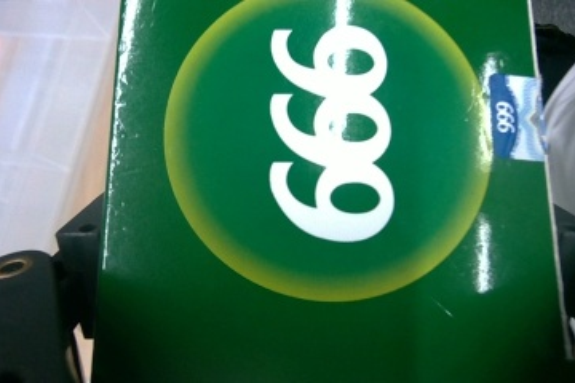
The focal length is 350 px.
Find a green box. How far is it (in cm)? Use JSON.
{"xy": [329, 251], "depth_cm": 6.8}
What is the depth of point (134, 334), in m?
0.066
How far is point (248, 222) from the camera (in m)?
0.069
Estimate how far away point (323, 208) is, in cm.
6.9
